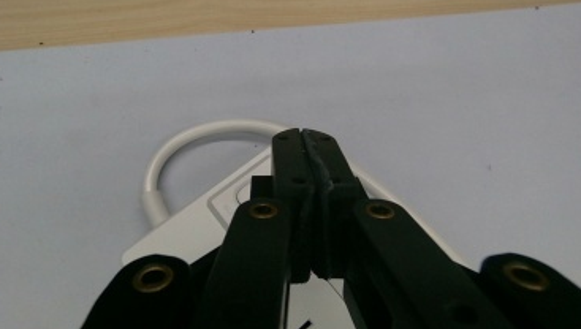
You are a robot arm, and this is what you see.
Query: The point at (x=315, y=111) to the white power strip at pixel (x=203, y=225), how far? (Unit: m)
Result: approx. 0.093 m
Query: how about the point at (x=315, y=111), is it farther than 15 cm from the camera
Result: yep
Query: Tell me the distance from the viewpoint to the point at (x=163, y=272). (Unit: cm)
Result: approx. 6.1 cm
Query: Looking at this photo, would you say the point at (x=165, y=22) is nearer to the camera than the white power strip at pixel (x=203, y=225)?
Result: nope
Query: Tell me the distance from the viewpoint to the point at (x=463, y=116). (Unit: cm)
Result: approx. 20.7 cm
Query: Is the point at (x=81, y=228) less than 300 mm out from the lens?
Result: yep
